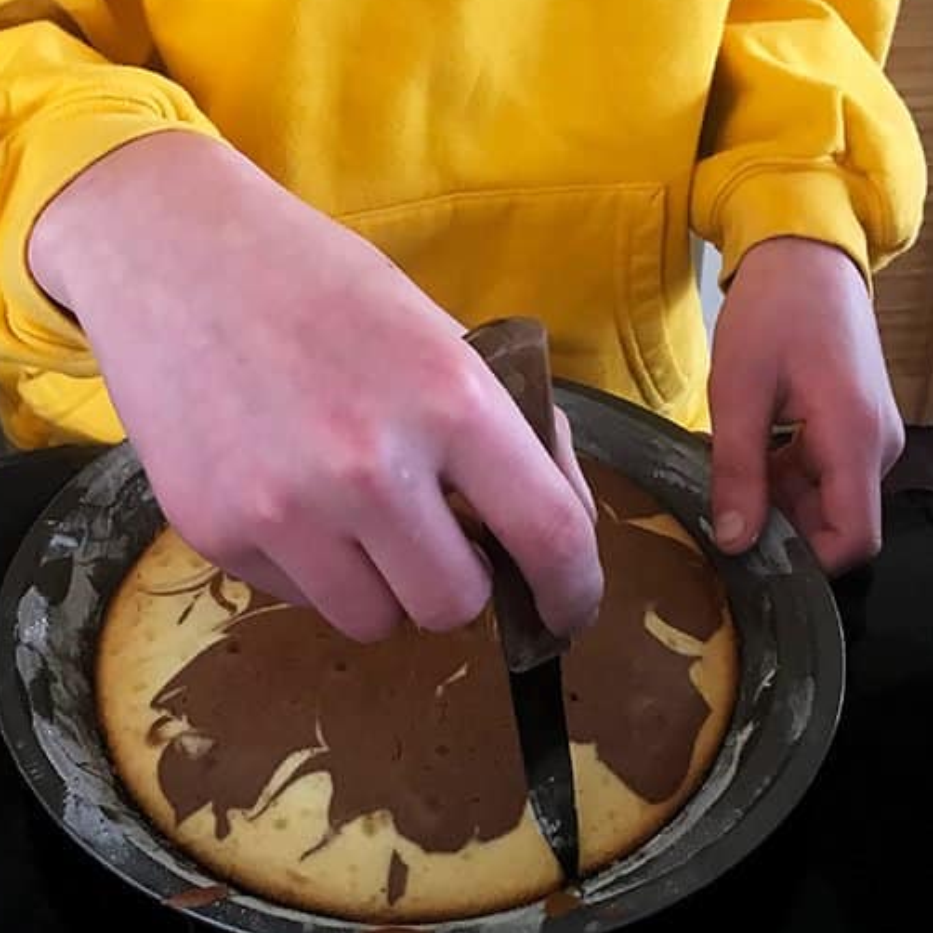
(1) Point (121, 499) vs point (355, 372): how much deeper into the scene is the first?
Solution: Roughly 200 mm.
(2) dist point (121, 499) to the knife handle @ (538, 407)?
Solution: Roughly 209 mm.
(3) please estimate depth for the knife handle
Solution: Roughly 714 mm.
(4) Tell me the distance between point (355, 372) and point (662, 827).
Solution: Roughly 212 mm.
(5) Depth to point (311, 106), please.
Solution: Roughly 867 mm.
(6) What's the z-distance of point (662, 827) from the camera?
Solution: Roughly 780 mm.
